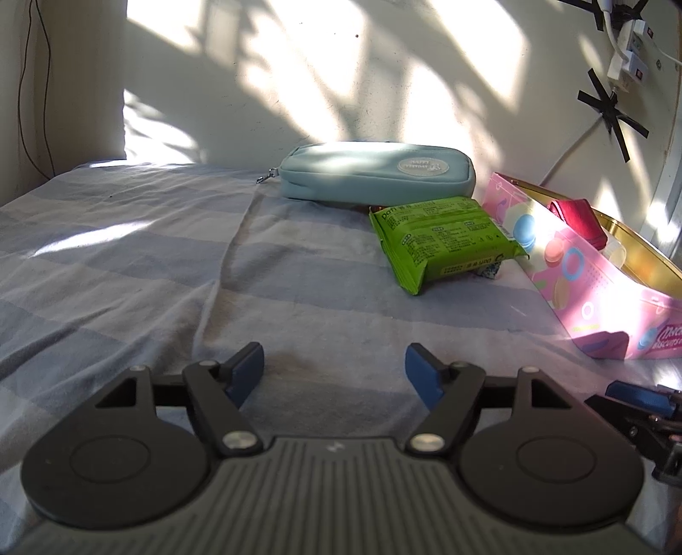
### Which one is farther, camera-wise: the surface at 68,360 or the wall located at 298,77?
the wall located at 298,77

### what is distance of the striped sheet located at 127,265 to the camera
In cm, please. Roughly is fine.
21 cm

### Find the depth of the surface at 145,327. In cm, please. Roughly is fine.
16 cm

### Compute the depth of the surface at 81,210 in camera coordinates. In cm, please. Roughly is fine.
27 cm

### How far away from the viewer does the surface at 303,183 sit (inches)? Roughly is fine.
13 in

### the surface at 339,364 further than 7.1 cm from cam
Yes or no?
yes

